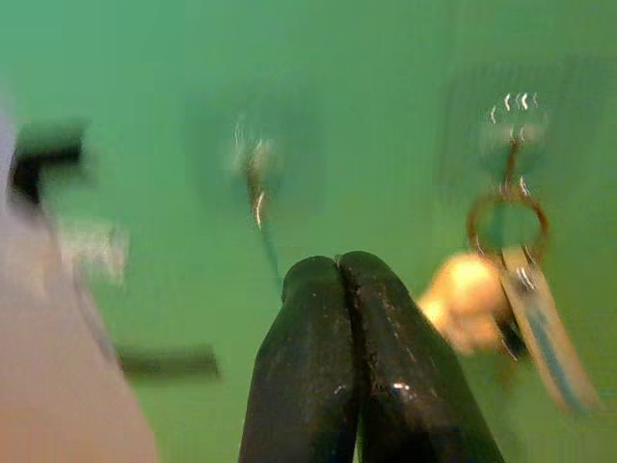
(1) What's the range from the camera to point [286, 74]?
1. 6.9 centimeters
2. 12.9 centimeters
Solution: 2.
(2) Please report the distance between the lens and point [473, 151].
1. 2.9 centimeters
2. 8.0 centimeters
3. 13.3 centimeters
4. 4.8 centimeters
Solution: 3.
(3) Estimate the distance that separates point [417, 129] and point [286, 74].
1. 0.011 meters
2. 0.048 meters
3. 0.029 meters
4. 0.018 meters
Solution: 2.
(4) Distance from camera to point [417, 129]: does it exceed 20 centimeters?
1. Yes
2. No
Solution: 2.
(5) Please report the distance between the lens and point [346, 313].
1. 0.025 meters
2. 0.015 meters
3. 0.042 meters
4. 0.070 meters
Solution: 4.
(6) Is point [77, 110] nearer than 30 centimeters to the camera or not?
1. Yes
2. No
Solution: 1.
